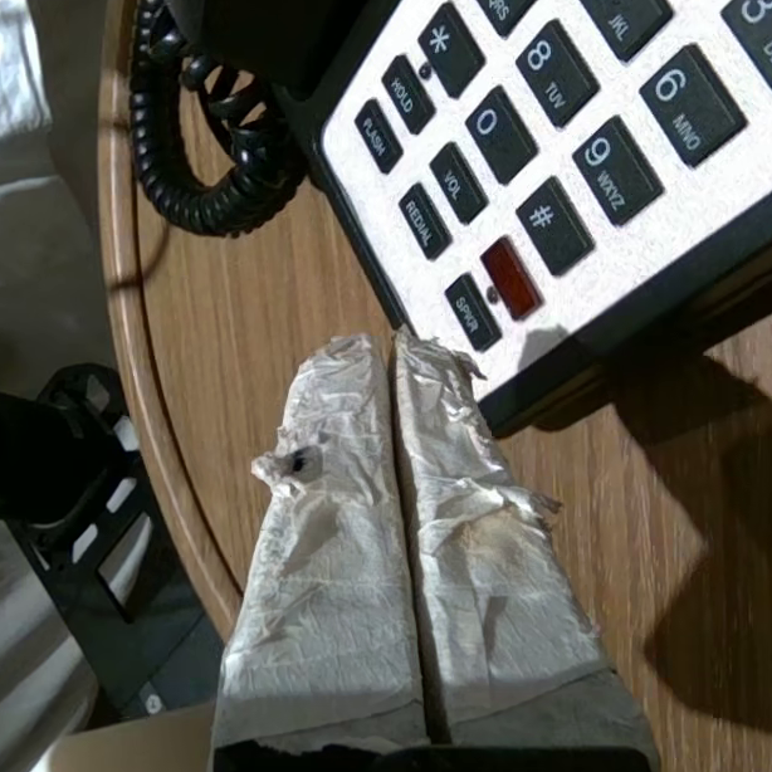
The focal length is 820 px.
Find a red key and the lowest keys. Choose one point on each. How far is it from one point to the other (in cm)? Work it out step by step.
Red key: at (511, 275), depth: about 15.3 cm
Lowest keys: at (425, 223), depth: about 16.9 cm
Offset in the image plane: about 1.9 cm
Depth offset = 16.9 - 15.3 = 1.6 cm
Straight-line distance = sqrt(offset in the image plane^2 + depth offset^2) = sqrt(1.9^2 + 1.6^2) = 2.5 cm
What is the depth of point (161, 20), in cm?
26.9
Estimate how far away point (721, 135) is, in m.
0.113
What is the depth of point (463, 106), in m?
0.153
